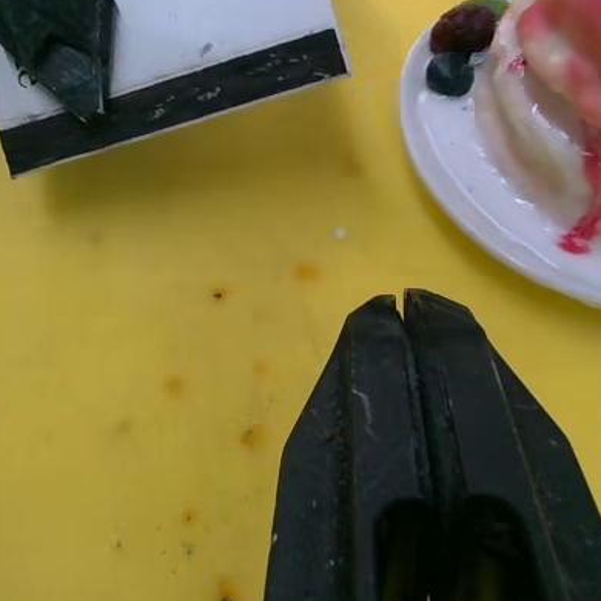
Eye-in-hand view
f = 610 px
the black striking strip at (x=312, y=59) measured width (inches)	0.4
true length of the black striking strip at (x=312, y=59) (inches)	3.3
